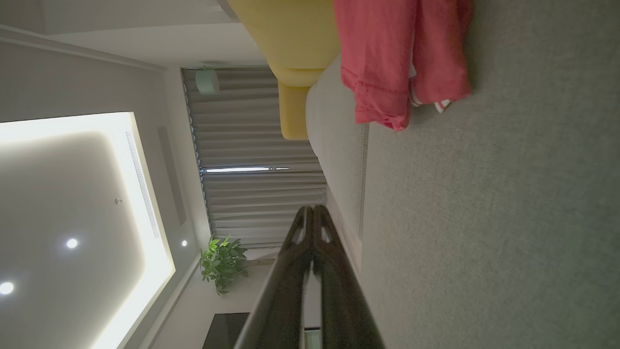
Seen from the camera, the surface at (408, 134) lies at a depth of 0.23 m.
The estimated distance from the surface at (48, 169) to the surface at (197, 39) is 1.58 m.
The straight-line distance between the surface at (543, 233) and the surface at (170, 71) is 3.98 m.
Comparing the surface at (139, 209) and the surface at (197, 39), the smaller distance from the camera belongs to the surface at (197, 39).
